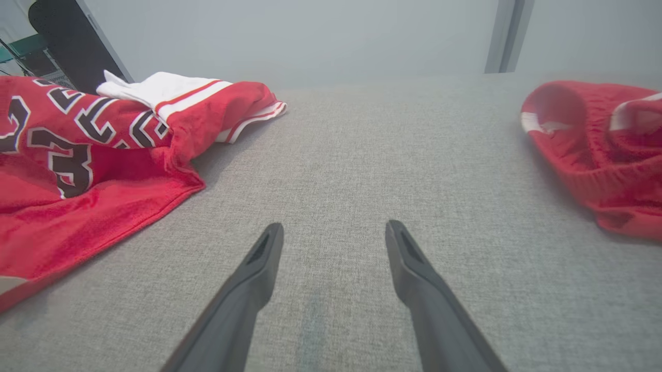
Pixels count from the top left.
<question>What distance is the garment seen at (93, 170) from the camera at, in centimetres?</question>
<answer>20.7</answer>
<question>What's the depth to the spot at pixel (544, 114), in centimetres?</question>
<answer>18.4</answer>
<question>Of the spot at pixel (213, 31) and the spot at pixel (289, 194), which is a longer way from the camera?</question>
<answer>spot at pixel (213, 31)</answer>
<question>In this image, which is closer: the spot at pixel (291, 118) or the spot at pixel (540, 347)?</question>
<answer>spot at pixel (540, 347)</answer>
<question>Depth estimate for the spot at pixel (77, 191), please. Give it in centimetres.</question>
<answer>20.7</answer>
